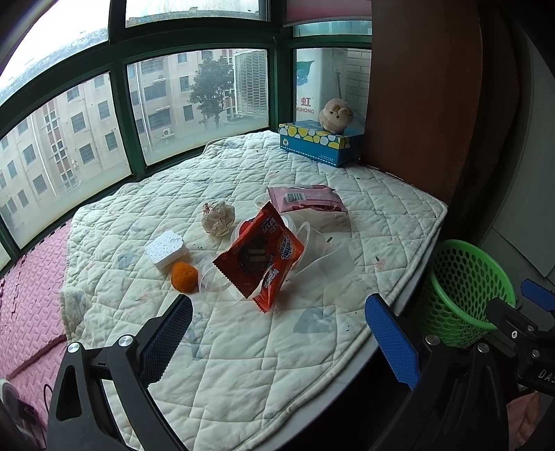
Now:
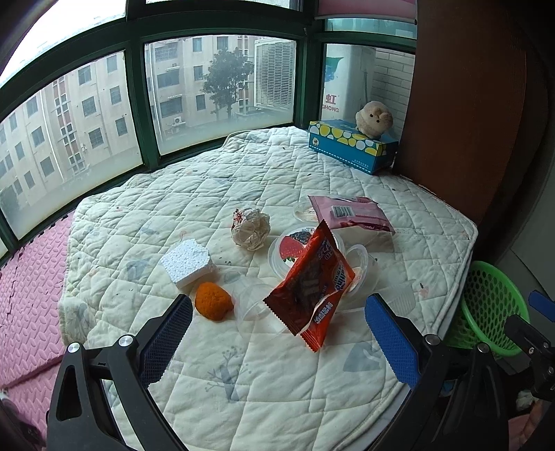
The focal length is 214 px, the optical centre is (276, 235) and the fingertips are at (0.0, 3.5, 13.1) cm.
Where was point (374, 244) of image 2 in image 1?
[330, 225]
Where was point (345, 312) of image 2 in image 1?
[296, 281]
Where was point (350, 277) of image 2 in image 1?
[298, 250]
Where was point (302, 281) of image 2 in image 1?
[247, 249]
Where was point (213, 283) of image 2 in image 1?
[186, 263]
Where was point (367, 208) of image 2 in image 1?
[320, 193]
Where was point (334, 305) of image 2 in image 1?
[281, 272]
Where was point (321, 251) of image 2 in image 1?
[265, 226]
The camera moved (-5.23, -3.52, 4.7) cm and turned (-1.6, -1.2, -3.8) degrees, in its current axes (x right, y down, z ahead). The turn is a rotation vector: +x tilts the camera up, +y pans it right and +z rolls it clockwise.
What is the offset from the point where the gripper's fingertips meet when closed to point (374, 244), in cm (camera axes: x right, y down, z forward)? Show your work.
Same point in image 1: (330, 225)
Lens distortion: too large to triangulate
Depth by eye ≈ 31.9 cm
Right of the camera ≈ 15.6 cm
Down from the camera ≈ 1.4 cm
Offset = (right, down, depth) - fingertips = (15.6, 1.4, 31.9) - (0.0, 3.5, 13.1) = (15.6, -2.1, 18.8) cm
Between the fingers? no
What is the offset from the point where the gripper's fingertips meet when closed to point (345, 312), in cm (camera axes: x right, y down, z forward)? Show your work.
Same point in image 1: (296, 281)
Lens distortion: too large to triangulate
Depth by eye ≈ 23.7 cm
Right of the camera ≈ 8.3 cm
Down from the camera ≈ 9.2 cm
Offset = (right, down, depth) - fingertips = (8.3, 9.2, 23.7) - (0.0, 3.5, 13.1) = (8.3, 5.7, 10.6) cm
Between the fingers? no
